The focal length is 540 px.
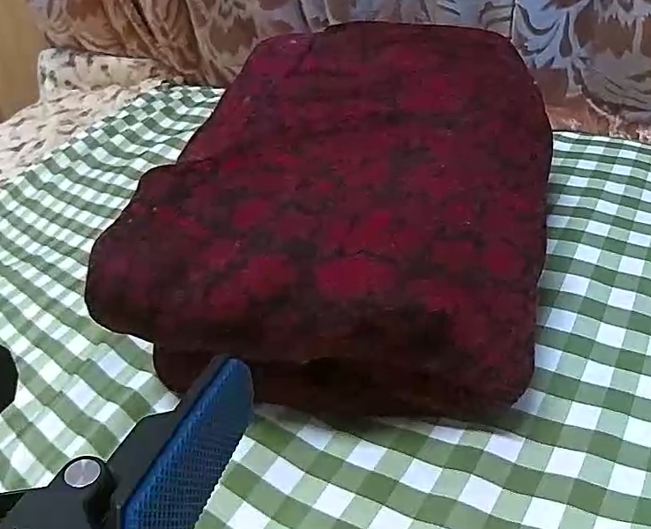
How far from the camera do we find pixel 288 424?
0.866 ft

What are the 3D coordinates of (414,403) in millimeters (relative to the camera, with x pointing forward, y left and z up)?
(239, -38, -63)

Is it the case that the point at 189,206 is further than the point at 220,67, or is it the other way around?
the point at 220,67

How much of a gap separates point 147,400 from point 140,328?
0.258 ft

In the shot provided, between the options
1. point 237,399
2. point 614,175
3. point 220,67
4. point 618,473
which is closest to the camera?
point 237,399

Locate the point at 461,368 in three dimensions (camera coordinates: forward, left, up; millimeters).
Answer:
(207, -52, -42)

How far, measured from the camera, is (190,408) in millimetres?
100

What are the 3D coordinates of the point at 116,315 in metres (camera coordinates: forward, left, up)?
(0.223, 0.091, -0.023)

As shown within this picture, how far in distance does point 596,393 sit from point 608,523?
0.232ft

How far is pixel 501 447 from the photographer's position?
22.8 centimetres

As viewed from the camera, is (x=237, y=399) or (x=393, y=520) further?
(x=393, y=520)

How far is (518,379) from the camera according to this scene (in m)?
0.208

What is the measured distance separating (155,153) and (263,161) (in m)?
0.360

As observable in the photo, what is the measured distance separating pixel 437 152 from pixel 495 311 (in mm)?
77

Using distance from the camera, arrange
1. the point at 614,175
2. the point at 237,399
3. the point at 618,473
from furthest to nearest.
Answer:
the point at 614,175, the point at 618,473, the point at 237,399

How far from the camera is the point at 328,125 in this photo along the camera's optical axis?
10.52 inches

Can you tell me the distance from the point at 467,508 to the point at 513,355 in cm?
7.0

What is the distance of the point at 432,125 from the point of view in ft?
0.820

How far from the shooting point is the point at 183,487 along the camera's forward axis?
0.294 feet

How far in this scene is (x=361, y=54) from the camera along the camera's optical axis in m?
0.314

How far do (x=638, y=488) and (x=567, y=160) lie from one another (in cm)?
28.6

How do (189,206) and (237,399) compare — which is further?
(189,206)

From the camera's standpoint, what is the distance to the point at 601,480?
0.655 feet
